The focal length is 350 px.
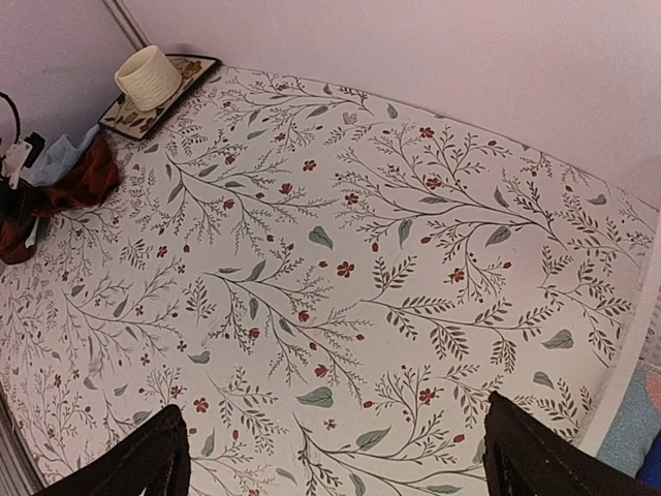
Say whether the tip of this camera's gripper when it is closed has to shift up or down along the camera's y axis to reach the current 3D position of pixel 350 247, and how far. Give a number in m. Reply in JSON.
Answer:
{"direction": "up", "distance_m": 0.051}

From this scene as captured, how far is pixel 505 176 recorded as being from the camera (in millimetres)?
347

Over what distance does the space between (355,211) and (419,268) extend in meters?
0.092

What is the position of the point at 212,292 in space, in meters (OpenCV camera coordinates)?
(-0.130, 0.051, 0.365)

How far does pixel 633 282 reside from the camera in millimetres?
263

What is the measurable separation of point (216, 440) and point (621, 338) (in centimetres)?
40.0

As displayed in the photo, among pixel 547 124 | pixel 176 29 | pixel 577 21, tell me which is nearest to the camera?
pixel 577 21

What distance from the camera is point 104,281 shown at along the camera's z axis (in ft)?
1.350

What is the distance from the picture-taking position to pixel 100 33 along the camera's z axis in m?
0.537

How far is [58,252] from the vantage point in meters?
0.466

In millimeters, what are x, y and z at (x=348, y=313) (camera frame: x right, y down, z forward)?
(15, 63, 322)

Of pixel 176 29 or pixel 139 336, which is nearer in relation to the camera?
pixel 139 336

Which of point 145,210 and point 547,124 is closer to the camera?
point 547,124

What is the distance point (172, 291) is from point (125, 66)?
45.0 centimetres

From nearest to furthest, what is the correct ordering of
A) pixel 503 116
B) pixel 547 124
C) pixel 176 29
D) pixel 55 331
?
pixel 547 124, pixel 503 116, pixel 55 331, pixel 176 29

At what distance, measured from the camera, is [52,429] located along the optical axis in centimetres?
32.8

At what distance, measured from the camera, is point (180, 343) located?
346 millimetres

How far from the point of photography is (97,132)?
0.570 m

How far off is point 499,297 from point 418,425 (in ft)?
0.443

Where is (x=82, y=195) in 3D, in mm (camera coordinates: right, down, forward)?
(-422, -85, 487)

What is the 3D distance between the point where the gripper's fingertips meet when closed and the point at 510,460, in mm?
52

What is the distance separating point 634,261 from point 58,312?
74.0 centimetres

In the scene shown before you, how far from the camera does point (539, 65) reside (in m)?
0.265

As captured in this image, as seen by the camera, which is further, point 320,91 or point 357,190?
point 320,91

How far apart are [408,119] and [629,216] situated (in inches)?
11.42

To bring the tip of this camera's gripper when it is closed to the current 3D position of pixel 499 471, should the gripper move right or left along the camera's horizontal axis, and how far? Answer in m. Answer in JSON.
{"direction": "right", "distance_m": 0.047}

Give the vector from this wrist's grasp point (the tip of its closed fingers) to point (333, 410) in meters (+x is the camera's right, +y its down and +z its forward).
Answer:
(0.000, 0.092, 0.192)
